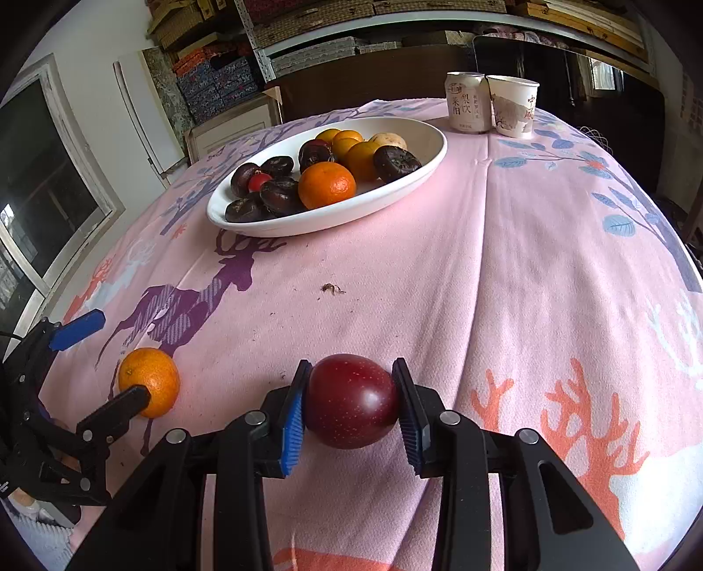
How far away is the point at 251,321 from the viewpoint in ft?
0.569

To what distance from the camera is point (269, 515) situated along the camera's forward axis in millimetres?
92

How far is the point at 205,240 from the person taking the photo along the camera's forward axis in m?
0.265

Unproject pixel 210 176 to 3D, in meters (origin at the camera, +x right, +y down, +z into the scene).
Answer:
(-0.283, -0.243, 0.441)

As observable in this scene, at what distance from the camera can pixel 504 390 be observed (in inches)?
4.15

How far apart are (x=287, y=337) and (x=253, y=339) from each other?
0.025 meters

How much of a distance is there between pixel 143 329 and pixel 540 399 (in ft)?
1.009

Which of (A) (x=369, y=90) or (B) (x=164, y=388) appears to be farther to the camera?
(A) (x=369, y=90)

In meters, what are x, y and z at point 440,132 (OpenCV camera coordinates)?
(0.089, -0.169, 0.226)

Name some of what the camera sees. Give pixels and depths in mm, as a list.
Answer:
- small crumb (333, 289): 174 mm
- dark red plum (352, 402): 89 mm
- paper cup (514, 106): 228 mm
- drink can (466, 101): 264 mm

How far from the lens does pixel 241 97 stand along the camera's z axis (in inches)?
40.94

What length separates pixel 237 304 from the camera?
18.7 cm

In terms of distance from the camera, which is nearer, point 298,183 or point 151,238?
point 298,183

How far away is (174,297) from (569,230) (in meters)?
0.340

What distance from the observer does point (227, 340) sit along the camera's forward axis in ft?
0.551

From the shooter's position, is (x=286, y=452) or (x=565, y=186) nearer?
(x=286, y=452)

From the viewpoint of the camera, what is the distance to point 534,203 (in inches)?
6.82

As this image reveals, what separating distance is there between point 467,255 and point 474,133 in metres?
0.259
